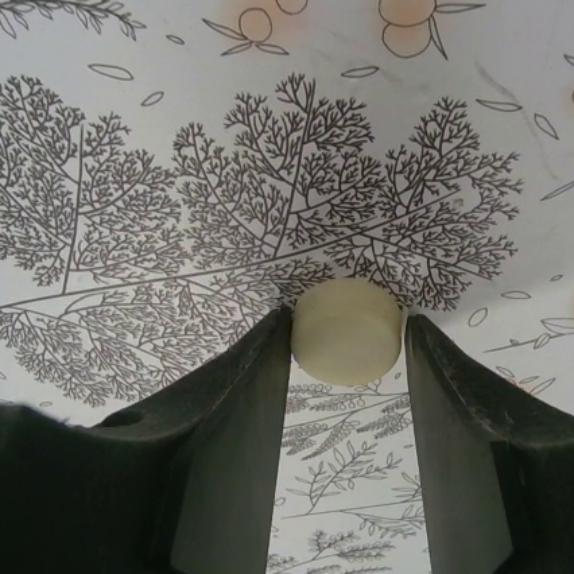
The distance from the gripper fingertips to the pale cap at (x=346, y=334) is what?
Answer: 1.1 cm
